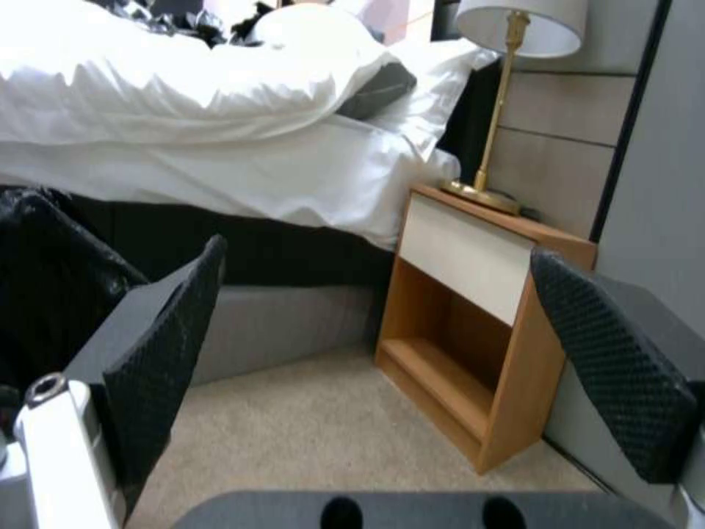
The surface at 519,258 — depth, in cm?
71.4 centimeters
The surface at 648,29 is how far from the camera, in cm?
78.5 centimeters
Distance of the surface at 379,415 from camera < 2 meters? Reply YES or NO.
YES
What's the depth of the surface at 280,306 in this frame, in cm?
89.0 centimeters
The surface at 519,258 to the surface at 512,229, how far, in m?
0.046 meters
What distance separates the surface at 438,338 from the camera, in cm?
115.4 centimeters
